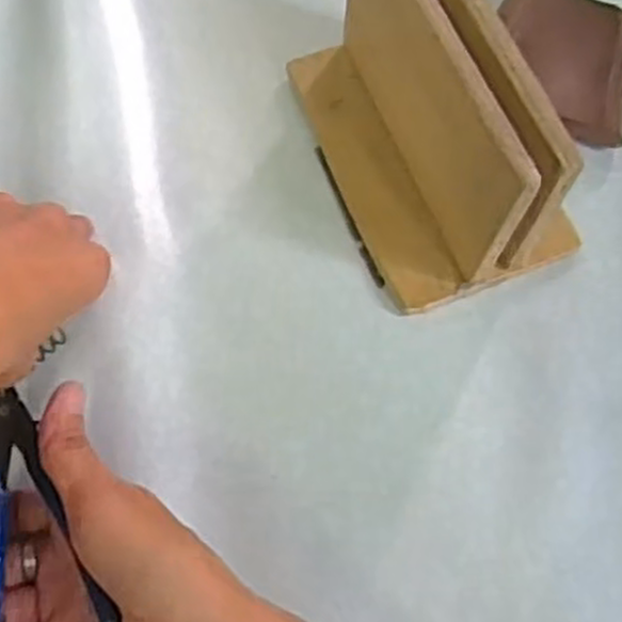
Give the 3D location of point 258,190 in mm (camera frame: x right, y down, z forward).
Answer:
(-28, -64, 433)

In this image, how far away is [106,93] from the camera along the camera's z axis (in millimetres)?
448

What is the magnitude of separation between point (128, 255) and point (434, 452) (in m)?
0.177

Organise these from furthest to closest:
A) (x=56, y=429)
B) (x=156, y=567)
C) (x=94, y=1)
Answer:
(x=94, y=1) > (x=56, y=429) > (x=156, y=567)

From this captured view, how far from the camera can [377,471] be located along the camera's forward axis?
0.382 meters

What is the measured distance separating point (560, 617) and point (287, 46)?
324 millimetres

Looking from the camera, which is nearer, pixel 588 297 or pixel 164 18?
pixel 588 297

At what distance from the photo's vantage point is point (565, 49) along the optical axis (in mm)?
444

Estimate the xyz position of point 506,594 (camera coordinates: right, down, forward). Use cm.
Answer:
(8.5, 12.3, 36.8)

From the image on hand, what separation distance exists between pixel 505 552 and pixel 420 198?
17.2cm

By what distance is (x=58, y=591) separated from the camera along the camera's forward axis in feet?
1.131

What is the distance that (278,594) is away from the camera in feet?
1.193

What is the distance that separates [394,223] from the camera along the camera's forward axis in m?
0.418

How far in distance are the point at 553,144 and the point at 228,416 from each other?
7.46 inches

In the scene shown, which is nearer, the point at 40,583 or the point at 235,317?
the point at 40,583

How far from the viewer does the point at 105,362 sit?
390 millimetres

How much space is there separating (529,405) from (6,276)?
0.797 ft

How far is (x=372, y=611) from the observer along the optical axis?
1.187 feet

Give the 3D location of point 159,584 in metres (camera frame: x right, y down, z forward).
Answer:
(-0.053, 0.096, 0.299)

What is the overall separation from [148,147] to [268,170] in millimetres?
66

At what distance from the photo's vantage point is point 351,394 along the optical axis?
394 mm

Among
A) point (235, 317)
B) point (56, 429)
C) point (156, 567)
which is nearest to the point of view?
point (156, 567)

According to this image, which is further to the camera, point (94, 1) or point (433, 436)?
point (94, 1)
